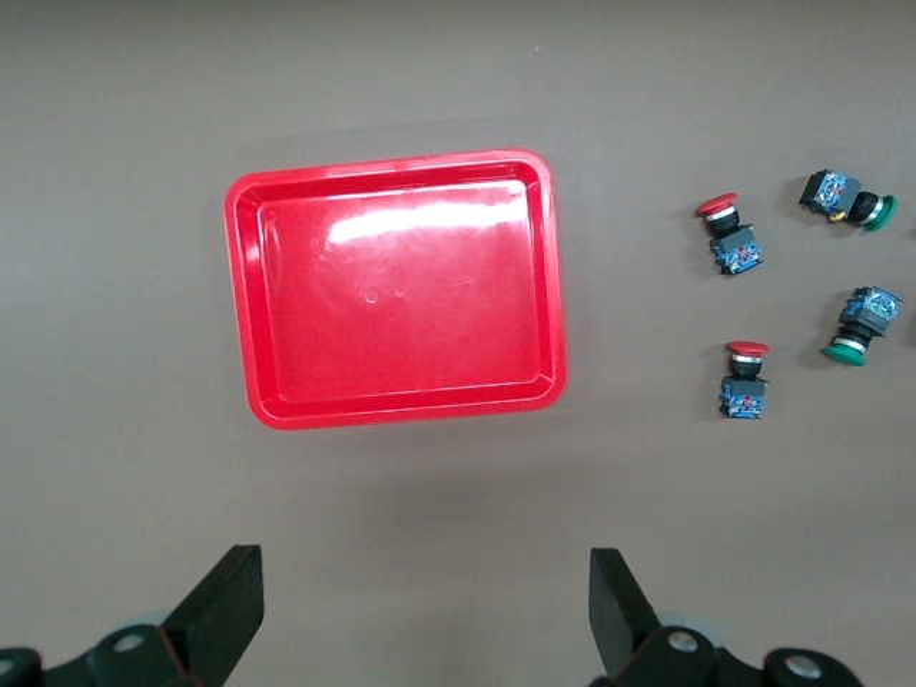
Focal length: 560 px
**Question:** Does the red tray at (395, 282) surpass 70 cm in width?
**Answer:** No.

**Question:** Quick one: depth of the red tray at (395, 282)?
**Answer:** Estimated at 0.587 m.

